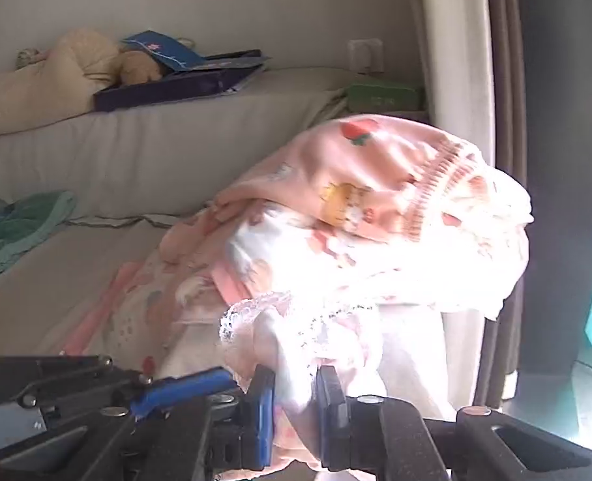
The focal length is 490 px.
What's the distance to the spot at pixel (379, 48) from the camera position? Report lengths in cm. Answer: 105.1
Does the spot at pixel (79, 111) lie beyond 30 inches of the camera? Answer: Yes
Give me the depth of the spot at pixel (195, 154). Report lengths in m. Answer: 1.029
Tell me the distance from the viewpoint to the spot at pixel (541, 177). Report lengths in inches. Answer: 31.1
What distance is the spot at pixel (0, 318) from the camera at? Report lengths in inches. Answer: 33.9
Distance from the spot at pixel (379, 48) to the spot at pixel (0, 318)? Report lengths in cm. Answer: 101.8
